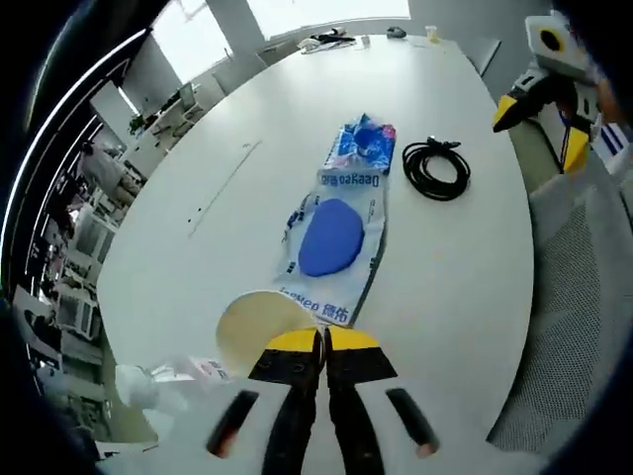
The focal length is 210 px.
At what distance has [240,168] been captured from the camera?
415mm

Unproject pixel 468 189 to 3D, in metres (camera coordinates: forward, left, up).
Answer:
(0.251, -0.216, 0.069)

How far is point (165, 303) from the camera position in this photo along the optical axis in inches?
11.84

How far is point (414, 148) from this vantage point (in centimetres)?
31.2

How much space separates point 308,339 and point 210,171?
19.95 inches

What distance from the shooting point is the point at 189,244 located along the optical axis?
13.81 inches

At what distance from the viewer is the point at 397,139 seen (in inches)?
13.22

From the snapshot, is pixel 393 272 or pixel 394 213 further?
pixel 394 213

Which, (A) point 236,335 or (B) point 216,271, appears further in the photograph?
(B) point 216,271

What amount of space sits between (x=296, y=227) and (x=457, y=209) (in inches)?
8.97

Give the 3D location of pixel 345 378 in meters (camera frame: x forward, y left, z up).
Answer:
(0.062, -0.008, -0.051)

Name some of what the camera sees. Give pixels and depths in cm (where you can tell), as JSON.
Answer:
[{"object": "grey mesh chair", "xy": [584, 297]}, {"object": "blue disc", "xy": [331, 237], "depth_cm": 26.1}, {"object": "coiled black cable", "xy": [435, 168]}, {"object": "white oval table", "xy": [198, 257], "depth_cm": 32.6}, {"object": "pale paper cup", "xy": [259, 327], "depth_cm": 11.2}, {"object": "blue packet", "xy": [364, 143], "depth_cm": 33.1}]

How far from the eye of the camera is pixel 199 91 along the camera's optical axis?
7.200ft

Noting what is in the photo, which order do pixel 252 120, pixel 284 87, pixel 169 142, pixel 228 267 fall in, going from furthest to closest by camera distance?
pixel 169 142 > pixel 284 87 > pixel 252 120 > pixel 228 267

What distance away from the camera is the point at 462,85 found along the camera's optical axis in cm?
40.2

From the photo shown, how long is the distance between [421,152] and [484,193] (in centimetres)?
12.1

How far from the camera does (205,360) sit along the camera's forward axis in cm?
13.8

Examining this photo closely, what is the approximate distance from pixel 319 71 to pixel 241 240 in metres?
0.75
